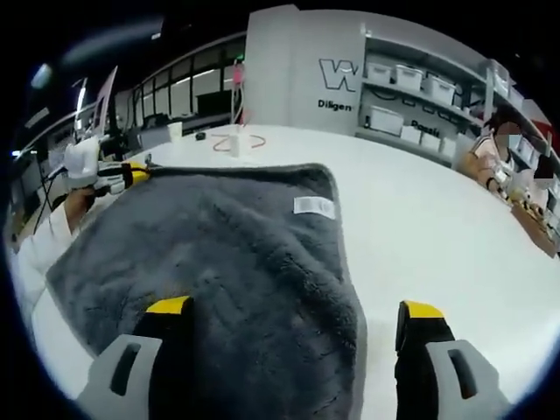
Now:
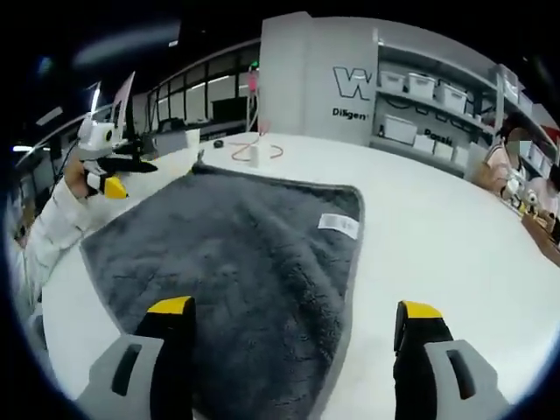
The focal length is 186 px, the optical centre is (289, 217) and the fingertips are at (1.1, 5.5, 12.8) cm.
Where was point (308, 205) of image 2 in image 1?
[276, 191]
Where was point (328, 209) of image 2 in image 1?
[299, 193]
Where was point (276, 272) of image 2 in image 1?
[263, 268]
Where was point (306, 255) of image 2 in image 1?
[292, 243]
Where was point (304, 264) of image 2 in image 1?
[294, 253]
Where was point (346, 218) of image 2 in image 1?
[320, 199]
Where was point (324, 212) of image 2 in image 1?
[295, 196]
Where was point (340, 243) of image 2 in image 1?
[321, 226]
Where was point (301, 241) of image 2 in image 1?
[282, 230]
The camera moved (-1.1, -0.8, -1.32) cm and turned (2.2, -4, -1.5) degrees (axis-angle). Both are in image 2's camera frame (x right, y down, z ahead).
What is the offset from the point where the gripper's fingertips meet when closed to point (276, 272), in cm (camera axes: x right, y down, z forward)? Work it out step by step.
Match in image 1: (263, 268)
Lens distortion: small
With the camera's turn undone = (263, 268) rotated by (-2.2, 4, 1.5) degrees = (274, 275)
Parallax in y = 275 − 272 = 3 px, too small to triangulate
Depth by eye ≈ 16.3 cm
Right of the camera ≈ -1.2 cm
Down from the camera ≈ 5.0 cm
From the fingertips = (right, down, depth) − fingertips = (-1.2, 5.0, 16.3) − (1.1, 5.5, 12.8) = (-2.3, -0.5, 3.5) cm
Between the fingers? no
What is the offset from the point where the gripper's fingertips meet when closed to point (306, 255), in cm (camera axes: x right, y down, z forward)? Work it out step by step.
Match in image 1: (292, 243)
Lens distortion: small
With the camera's turn undone = (292, 243) rotated by (-2.2, 4, 1.5) degrees = (304, 251)
Parallax in y = 251 − 255 = -4 px, too small to triangulate
Depth by eye ≈ 17.4 cm
Right of the camera = (x − centre x) × depth ÷ focal length = (306 − 289) × 17.4 ÷ 186 = 1.6 cm
Down from the camera = (y − centre y) × depth ÷ focal length = (255 − 217) × 17.4 ÷ 186 = 3.6 cm
From the fingertips = (right, down, depth) − fingertips = (1.6, 3.6, 17.4) − (1.1, 5.5, 12.8) = (0.5, -1.9, 4.6) cm
Between the fingers? no
